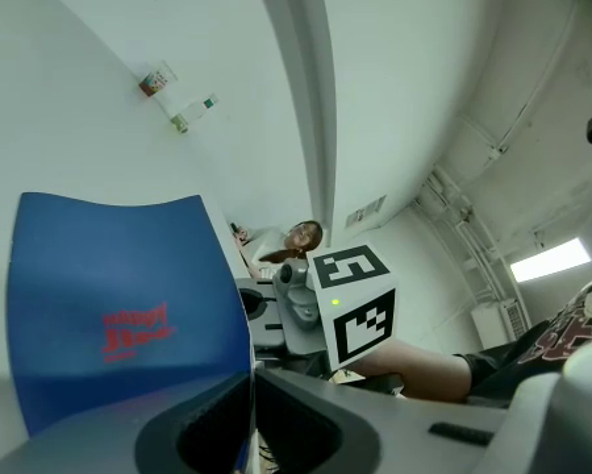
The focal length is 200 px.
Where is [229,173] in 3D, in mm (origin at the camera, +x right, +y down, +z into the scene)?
(-393, -404, 1180)

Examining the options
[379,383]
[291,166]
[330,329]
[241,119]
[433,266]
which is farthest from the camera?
[433,266]

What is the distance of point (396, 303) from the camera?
133mm

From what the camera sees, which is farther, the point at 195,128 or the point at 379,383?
the point at 195,128

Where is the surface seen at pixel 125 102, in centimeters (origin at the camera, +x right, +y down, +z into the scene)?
(-35.3, -32.8, 31.3)

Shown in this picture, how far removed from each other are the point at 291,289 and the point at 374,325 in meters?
0.070

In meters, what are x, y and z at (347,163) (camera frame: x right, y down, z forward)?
(0.396, -0.547, 1.519)

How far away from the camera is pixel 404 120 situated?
139.3cm

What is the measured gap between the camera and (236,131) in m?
0.981

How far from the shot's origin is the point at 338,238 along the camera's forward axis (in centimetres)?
299.3

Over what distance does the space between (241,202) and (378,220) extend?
2.401 m

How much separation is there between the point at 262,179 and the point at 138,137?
1.111 meters

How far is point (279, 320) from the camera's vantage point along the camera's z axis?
5.85 inches

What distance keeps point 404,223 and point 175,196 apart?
3686mm

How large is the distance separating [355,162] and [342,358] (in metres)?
1.630

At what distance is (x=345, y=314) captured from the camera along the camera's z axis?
4.66 inches

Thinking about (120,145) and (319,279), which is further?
(120,145)

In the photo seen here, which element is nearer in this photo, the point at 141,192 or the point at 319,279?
the point at 319,279

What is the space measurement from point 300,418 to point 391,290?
0.095 metres

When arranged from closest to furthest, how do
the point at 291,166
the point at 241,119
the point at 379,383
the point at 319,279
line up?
the point at 319,279, the point at 379,383, the point at 241,119, the point at 291,166

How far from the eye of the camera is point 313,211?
7.164 ft

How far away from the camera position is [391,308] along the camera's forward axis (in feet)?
0.434

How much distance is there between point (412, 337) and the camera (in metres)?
2.657
